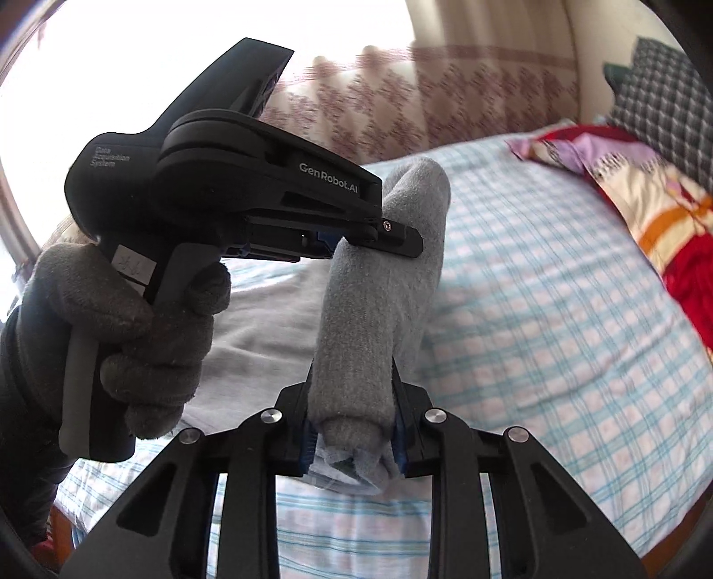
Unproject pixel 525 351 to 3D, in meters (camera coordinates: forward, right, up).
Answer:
(0.227, 0.168, -0.056)

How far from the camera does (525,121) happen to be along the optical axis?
2.422 feet

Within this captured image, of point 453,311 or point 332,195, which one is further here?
point 453,311

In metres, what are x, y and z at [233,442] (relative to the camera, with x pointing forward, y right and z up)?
(0.068, -0.036, -0.045)

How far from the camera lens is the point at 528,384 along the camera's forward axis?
0.20m

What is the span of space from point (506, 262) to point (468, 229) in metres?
0.09

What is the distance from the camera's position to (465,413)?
204mm

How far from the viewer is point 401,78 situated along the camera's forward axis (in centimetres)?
64.0

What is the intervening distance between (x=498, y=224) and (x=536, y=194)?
130mm

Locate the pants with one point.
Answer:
[374,303]

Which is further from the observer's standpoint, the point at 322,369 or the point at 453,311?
the point at 453,311

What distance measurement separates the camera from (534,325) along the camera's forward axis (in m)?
0.24

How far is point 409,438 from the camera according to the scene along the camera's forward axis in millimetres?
71

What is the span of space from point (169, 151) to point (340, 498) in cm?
23.6

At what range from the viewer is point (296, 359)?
288 mm

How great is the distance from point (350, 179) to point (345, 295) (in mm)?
53

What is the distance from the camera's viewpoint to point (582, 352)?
198 mm
